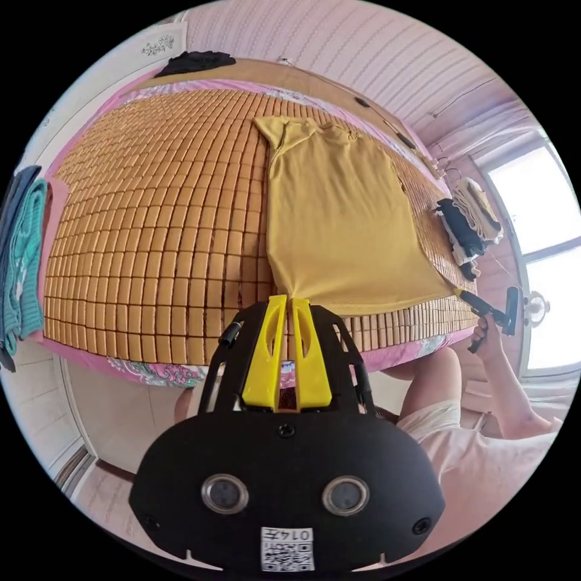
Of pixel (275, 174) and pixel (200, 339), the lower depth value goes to pixel (200, 339).
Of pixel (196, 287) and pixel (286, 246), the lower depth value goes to pixel (196, 287).
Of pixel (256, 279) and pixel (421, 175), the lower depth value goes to pixel (256, 279).
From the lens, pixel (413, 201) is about 52.4 cm away.
